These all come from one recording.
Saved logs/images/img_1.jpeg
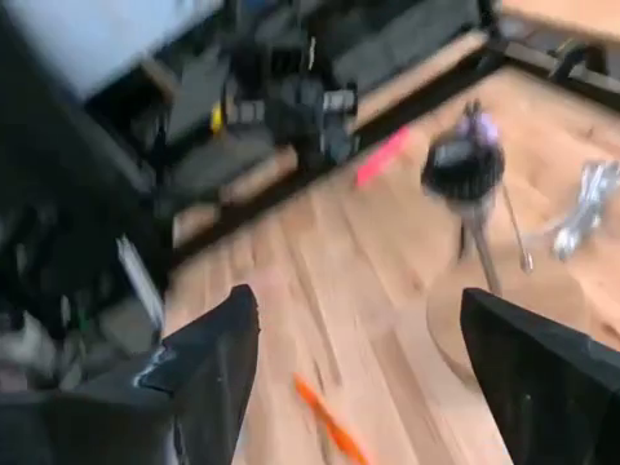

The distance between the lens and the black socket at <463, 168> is 25.1 centimeters.
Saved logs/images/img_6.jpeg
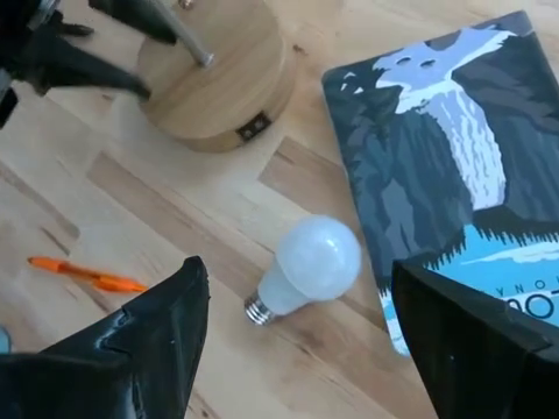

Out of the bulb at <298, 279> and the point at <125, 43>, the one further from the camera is the point at <125, 43>.
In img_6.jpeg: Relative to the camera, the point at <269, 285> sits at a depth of 25.5 centimeters.
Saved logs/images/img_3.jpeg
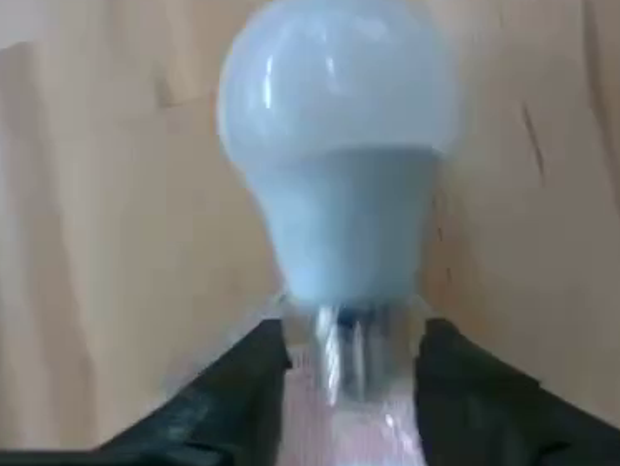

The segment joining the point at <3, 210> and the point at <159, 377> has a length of 7.9 centimeters.
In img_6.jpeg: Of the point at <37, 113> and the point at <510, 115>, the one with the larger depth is the point at <37, 113>.
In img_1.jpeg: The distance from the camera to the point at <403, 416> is 37.9 centimeters.
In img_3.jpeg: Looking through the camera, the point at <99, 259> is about 17.3 centimeters away.
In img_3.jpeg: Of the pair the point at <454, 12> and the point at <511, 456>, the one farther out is the point at <454, 12>.
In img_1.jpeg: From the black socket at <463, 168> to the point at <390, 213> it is 31.5 centimeters.
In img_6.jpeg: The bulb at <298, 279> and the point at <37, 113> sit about 33.0 centimeters from each other.
